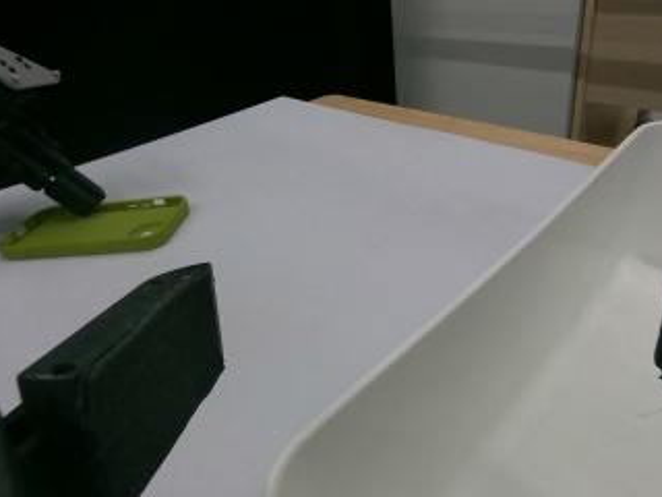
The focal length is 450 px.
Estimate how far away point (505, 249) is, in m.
0.325
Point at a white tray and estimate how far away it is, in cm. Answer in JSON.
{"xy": [518, 404], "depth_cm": 21.5}
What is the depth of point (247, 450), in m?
0.212
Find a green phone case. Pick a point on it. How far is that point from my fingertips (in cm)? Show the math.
Where the fingertips would meet: pixel (431, 274), depth ≈ 11.2 cm
Green phone case: pixel (133, 224), depth ≈ 40.9 cm
Forward = object depth − fingertip depth = 40.9 − 11.2 = 29.7 cm
Right of the fingertips ≈ -24.9 cm
Down from the fingertips ≈ -2.8 cm
Total distance = √(forward² + right² + down²) = √(29.7² + (-24.9)² + (-2.8)²) = 38.9 cm
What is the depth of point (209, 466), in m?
0.207
